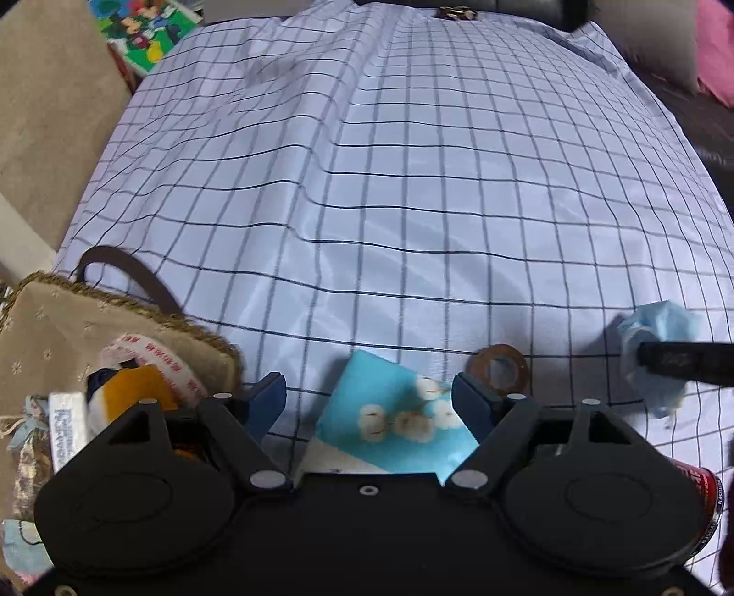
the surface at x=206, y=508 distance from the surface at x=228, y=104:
0.445 meters
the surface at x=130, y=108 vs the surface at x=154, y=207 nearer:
The surface at x=154, y=207
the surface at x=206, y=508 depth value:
0.046 meters
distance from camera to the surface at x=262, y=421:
0.115 meters
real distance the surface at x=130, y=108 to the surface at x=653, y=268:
0.774 meters
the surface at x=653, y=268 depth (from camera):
0.233 meters
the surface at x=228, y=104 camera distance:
0.356 meters
